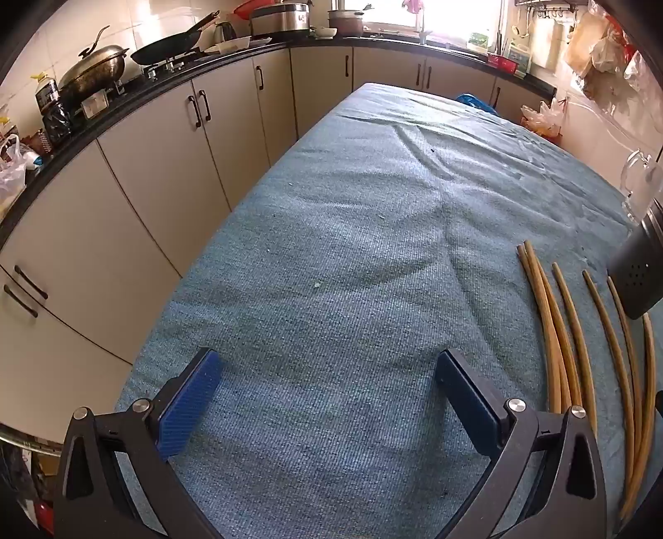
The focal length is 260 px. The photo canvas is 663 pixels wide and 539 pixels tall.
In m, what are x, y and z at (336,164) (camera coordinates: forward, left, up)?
(0.200, -0.005, 0.094)

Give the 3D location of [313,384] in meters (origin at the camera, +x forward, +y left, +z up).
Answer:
(0.105, 0.007, -0.047)

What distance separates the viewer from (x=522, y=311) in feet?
0.405

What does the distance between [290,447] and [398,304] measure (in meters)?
0.086

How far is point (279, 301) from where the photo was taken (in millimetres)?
128

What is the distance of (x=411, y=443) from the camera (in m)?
0.089

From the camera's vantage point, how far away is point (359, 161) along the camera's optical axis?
0.204 m

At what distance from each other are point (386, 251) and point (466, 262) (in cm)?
5.3

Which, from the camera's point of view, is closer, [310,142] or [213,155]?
[310,142]

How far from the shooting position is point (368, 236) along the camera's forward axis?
0.504 ft

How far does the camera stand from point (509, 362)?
10.7cm

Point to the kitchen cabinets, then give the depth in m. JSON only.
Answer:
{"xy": [137, 174], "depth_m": 0.537}

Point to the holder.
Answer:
(640, 270)

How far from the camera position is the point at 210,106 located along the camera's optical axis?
704 mm

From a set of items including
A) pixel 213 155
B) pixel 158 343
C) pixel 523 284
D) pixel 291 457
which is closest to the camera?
pixel 291 457

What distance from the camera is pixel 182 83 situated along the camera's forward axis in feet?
1.756

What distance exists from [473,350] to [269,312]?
106 mm

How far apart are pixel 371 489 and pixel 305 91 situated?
1.599 metres

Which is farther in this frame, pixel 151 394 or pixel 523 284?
pixel 523 284
